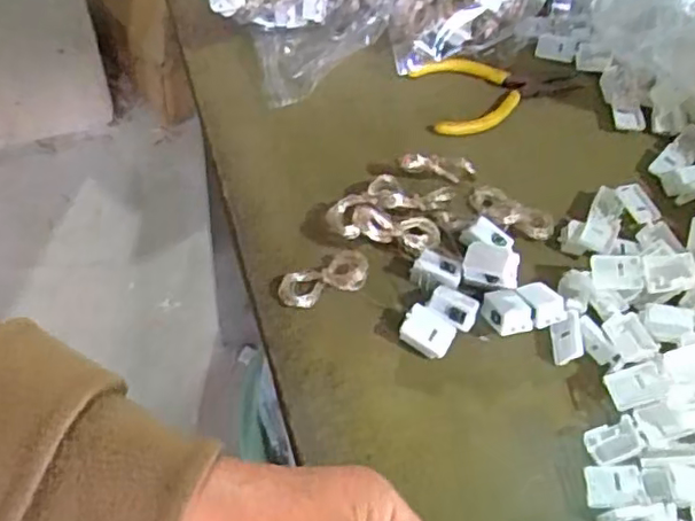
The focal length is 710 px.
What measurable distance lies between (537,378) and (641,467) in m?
0.07

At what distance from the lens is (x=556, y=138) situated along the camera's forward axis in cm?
47.1

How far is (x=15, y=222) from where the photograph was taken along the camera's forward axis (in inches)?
46.24

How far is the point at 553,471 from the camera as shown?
0.35 meters

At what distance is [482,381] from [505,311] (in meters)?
0.04

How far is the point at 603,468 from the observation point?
1.132 ft

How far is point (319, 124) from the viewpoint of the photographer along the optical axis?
0.45m

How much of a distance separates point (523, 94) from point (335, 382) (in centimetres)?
24.3

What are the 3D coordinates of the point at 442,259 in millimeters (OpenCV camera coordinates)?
(52, 0, 390)

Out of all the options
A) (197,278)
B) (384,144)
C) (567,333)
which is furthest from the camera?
(197,278)

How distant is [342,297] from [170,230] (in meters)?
0.85

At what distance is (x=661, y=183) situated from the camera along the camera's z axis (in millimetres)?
458

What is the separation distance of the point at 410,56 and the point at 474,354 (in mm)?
209

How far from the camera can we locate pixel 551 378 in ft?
1.24

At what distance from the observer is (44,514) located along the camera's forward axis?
9.34 inches

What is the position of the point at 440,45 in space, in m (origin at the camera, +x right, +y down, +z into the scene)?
(0.063, -0.144, 0.474)

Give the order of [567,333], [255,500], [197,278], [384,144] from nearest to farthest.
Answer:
[255,500], [567,333], [384,144], [197,278]

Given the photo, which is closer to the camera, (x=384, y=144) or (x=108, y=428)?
(x=108, y=428)

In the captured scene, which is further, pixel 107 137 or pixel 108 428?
pixel 107 137

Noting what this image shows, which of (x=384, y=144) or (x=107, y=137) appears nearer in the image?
(x=384, y=144)

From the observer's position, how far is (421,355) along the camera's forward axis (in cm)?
37.4

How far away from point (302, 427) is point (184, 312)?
2.727 feet

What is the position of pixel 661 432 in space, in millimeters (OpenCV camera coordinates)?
(156, 85, 350)
